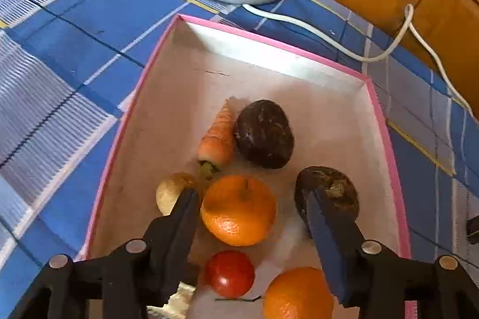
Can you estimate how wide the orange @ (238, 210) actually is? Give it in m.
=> Approximately 0.037 m.
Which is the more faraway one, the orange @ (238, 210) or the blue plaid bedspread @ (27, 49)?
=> The blue plaid bedspread.
